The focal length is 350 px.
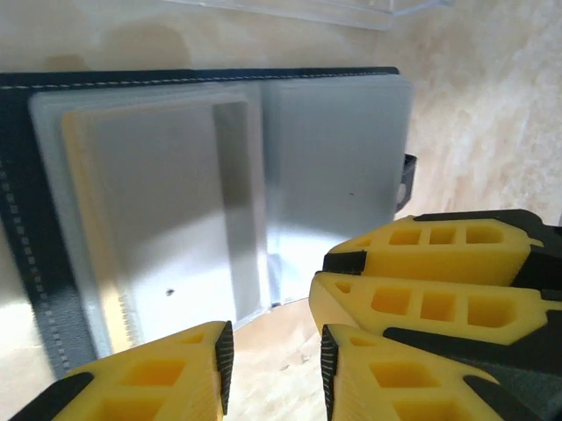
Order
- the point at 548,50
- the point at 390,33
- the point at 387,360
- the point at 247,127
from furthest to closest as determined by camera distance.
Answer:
the point at 548,50 → the point at 390,33 → the point at 247,127 → the point at 387,360

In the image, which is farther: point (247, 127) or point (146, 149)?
point (247, 127)

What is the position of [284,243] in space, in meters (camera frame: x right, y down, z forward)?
(0.004, 0.013, 0.145)

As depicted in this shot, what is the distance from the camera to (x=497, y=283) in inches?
4.12

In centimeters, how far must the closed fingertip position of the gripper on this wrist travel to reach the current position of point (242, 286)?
4.7

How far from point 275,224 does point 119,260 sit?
0.199 feet

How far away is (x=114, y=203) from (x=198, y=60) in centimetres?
5.3

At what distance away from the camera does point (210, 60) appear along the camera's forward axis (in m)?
0.114

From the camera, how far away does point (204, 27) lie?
0.110m

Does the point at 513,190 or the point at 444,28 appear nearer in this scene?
the point at 444,28

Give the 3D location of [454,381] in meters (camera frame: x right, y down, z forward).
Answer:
(0.032, 0.030, 0.062)

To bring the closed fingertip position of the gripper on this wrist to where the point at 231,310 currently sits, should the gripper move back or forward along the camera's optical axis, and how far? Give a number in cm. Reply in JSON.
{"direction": "forward", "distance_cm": 4.5}

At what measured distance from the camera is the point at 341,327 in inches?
3.38

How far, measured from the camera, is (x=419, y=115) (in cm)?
20.0

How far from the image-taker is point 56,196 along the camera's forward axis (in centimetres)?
9.0

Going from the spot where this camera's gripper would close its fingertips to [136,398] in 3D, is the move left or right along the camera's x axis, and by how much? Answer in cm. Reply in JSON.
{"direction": "left", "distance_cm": 2.4}

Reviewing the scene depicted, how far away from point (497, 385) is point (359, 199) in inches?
4.06

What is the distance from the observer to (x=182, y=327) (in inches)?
4.90

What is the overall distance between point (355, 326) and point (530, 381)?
0.037 m

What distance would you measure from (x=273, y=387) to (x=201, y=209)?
12.0 centimetres

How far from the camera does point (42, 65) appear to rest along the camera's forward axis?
8.7cm

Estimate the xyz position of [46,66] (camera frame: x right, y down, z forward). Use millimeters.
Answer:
(-59, -38, 88)

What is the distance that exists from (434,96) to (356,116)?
89mm

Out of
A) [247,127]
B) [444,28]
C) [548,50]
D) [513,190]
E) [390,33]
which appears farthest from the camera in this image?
[513,190]

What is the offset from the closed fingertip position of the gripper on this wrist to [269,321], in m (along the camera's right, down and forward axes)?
(-0.004, 0.018, 0.075)

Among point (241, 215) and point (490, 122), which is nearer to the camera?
point (241, 215)

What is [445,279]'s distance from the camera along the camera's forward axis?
0.364ft
